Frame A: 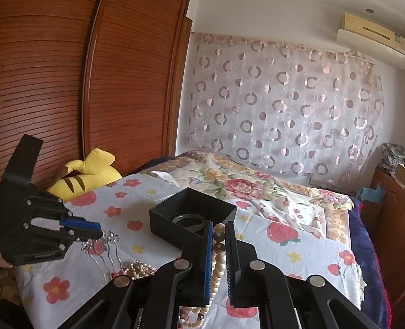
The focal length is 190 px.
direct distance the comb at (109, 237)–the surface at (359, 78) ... 233.4 cm
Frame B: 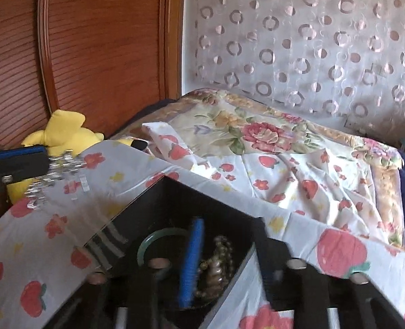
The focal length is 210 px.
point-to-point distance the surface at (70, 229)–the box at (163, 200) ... 14.7 cm
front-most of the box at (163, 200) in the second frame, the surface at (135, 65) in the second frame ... The box at (163, 200) in the second frame
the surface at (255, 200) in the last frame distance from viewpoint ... 28.5 cm
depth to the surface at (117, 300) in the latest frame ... 6.3 cm
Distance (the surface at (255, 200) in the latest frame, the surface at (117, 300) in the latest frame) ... 24.7 cm
